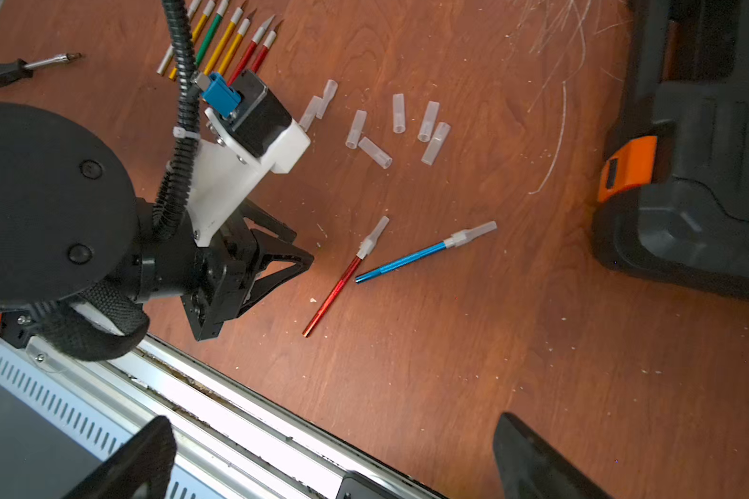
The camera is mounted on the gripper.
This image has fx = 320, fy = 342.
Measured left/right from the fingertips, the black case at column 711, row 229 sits 242 mm right.
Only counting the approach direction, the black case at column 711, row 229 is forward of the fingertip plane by 131 mm.
